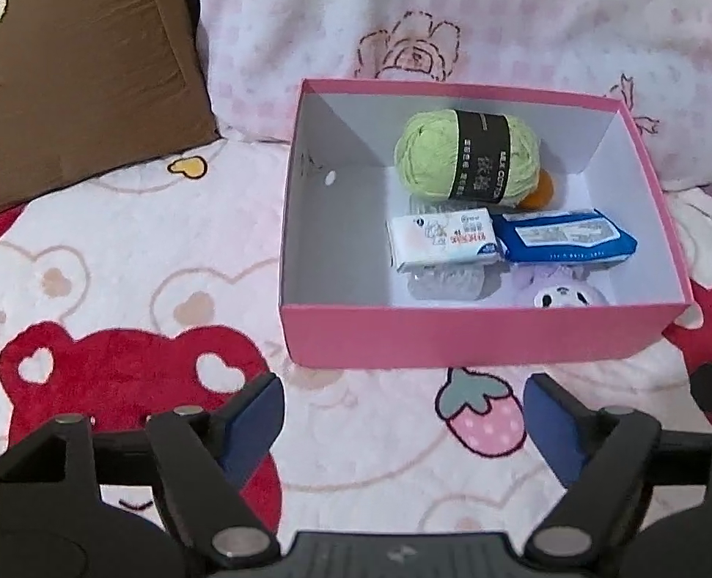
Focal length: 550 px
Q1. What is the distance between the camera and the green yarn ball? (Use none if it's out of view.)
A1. 15.8 inches from the camera.

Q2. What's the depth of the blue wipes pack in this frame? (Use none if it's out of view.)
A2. The camera is 16.5 inches from the blue wipes pack.

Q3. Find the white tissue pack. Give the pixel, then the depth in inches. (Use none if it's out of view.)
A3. (441, 240), 16.1 inches

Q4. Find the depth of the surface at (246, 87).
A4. The camera is 18.1 inches from the surface at (246, 87).

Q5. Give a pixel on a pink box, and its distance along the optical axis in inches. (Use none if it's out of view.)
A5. (465, 343), 14.6 inches

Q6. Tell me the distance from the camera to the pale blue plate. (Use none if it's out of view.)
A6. none

